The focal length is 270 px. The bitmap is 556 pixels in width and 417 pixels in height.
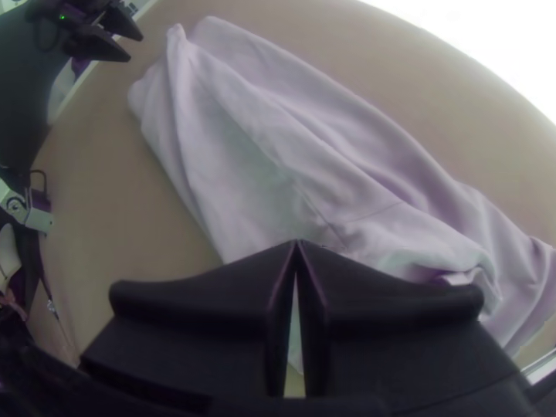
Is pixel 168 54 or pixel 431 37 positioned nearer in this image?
pixel 431 37

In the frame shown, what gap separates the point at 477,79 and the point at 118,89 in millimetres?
578

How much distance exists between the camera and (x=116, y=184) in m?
0.343

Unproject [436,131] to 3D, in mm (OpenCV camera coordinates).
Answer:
(154, -72, 217)

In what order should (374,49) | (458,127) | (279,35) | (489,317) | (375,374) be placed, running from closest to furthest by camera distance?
(375,374), (489,317), (458,127), (374,49), (279,35)

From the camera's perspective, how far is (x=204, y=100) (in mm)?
298

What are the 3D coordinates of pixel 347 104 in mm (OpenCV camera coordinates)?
(72, -107, 252)

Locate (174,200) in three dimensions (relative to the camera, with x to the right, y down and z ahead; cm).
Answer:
(-12.3, -0.7, 29.9)

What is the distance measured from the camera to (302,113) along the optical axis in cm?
26.1

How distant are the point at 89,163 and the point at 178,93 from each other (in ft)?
0.786

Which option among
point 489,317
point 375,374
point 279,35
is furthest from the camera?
point 279,35

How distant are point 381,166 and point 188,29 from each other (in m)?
0.411

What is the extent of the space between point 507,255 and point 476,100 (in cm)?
16.5

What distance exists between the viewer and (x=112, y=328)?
0.038 meters

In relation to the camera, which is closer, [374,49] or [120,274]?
[374,49]

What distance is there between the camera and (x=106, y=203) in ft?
1.130

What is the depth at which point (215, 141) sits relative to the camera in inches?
11.16

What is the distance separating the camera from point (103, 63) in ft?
1.565

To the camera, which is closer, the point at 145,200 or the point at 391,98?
the point at 391,98

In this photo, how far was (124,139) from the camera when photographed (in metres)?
0.359

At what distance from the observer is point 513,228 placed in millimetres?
176

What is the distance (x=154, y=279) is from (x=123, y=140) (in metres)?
0.224

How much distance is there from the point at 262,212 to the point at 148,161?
0.191 m
